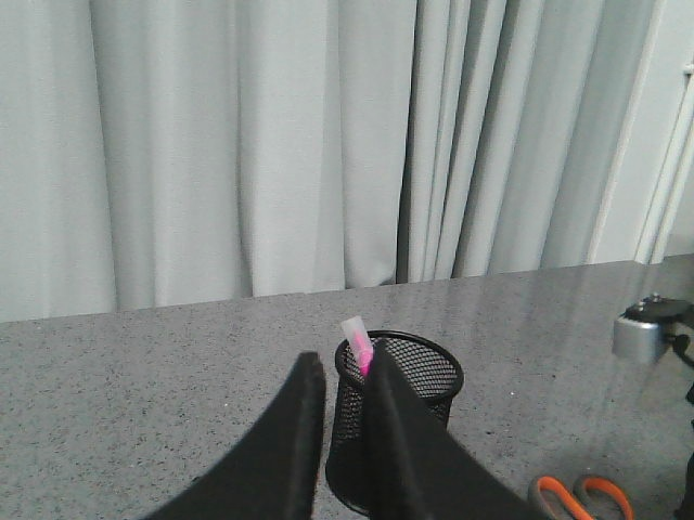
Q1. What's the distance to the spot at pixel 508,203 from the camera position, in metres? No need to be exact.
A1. 0.85

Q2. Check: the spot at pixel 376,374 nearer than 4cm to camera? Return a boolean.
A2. false

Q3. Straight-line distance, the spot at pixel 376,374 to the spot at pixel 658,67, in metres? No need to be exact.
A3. 0.98

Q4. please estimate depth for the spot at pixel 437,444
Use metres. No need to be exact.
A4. 0.08

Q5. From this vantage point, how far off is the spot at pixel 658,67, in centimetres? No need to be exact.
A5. 88

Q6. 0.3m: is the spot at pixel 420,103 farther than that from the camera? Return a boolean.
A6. true

